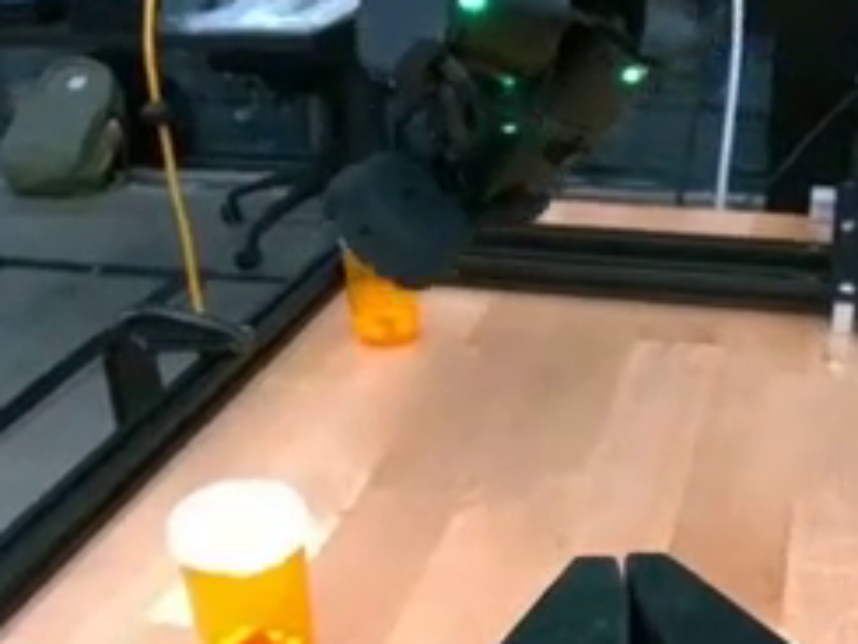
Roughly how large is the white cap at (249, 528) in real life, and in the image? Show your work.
Actual span ≈ 4.6 cm
Opposite edges: (169, 528), (309, 528)
Span in the image = 309 - 169 = 140 px
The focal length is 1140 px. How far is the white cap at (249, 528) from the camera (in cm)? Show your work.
Distance from the camera = focal length · actual span / span in the image = 1140 · 4.6 / 140 = 37.5 cm
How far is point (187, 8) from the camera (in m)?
2.206
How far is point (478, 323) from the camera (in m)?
0.678
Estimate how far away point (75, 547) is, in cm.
47.6
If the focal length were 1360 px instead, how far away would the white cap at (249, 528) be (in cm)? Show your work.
Distance from the camera = focal length · actual span / span in the image = 1360 · 4.6 / 140 = 44.7 cm
